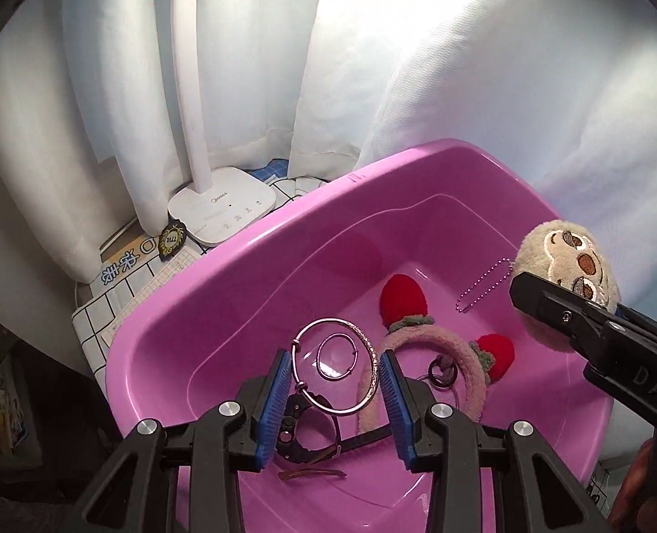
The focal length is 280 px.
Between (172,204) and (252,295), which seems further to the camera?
(172,204)

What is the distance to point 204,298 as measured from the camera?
0.428 ft

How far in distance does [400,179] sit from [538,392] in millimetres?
238

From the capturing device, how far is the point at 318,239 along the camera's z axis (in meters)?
0.18

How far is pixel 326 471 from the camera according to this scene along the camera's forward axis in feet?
0.71

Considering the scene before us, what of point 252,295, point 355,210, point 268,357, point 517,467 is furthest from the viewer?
point 268,357

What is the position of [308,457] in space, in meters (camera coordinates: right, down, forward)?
(-0.019, 0.173, 0.214)

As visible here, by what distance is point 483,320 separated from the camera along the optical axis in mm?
335

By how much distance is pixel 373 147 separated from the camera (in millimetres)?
242

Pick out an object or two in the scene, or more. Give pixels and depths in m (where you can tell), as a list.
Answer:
- checked cloth [106, 300]: 0.294 m
- large silver bangle [367, 351]
- brown hair clip [310, 473]: 0.211 m
- black watch [303, 432]: 0.243 m
- charm [564, 273]: 0.100 m
- smaller ring [336, 358]

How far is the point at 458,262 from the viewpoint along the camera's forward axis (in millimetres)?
328

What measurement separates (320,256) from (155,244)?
29.0cm

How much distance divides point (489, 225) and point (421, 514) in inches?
12.90

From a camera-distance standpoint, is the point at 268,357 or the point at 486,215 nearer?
the point at 268,357

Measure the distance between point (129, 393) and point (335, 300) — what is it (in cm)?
21.4

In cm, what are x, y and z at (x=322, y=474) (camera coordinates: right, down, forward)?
(-0.7, 20.3, 22.1)

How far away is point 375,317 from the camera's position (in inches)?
12.77

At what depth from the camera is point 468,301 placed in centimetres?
34.3
